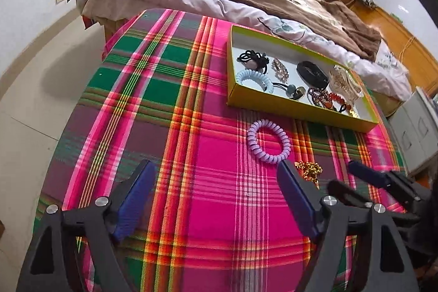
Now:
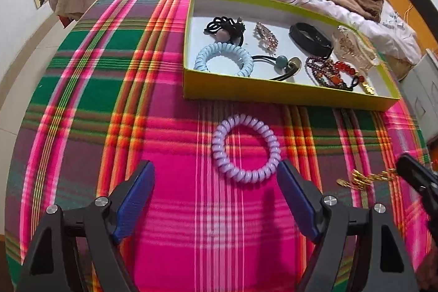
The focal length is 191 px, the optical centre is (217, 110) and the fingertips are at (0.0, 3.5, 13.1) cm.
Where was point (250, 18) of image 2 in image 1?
[269, 54]
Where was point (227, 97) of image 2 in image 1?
[256, 107]
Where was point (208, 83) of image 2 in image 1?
[248, 95]
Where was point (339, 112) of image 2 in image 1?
[330, 128]
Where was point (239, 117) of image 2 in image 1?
[265, 121]
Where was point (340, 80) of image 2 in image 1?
[331, 106]
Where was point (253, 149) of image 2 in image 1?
[273, 143]
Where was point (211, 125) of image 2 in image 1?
[245, 124]
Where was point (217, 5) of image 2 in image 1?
[247, 40]
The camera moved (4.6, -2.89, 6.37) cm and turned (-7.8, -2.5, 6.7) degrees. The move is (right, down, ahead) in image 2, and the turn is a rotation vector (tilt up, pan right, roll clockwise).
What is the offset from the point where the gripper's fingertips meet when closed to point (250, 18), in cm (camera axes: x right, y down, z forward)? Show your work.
Same point in image 1: (269, 54)
Lens distortion: noticeable, but triangulation still works here
Corrected for the turn = (269, 54) rotated by (7.8, 2.5, -6.7) degrees = (272, 17)
Disparity in x = 272 - 250 = 22 px
Pixels from centre = 272 - 217 = 55 px
Depth = (focal length * move right - pixels from centre * move ahead) / disparity = (191 * 4.6 - 55 * 6.37) / 22 = (878.6 - 350.35) / 22 = 528.25 / 22 = 24.0 cm
Right of the camera ≈ 4.6 cm
Down from the camera ≈ -12.7 cm
Offset = (right, down, depth) - fingertips = (4.6, -12.7, 24.0) - (0.0, 3.5, 13.1) = (4.6, -16.2, 10.9) cm
Between the fingers? no
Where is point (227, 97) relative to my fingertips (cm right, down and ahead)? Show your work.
Same point in image 1: (256, 107)
Lens distortion: small
Corrected for the turn = (256, 107) rotated by (7.8, 2.5, -6.7) degrees = (263, 76)
Disparity in x = 263 - 227 = 36 px
Pixels from centre = 263 - 217 = 46 px
Depth = (focal length * move right - pixels from centre * move ahead) / disparity = (191 * 4.6 - 46 * 6.37) / 36 = (878.6 - 293.02) / 36 = 585.58 / 36 = 16.3 cm
Right of the camera = (x - centre x) * depth / focal length = (227 - 217) * 16.3 / 191 = 0.9 cm
Down from the camera = (y - centre y) * depth / focal length = (97 - 110) * 16.3 / 191 = -1.1 cm
Offset = (right, down, depth) - fingertips = (0.9, -1.1, 16.3) - (0.0, 3.5, 13.1) = (0.9, -4.6, 3.2) cm
Between the fingers? no
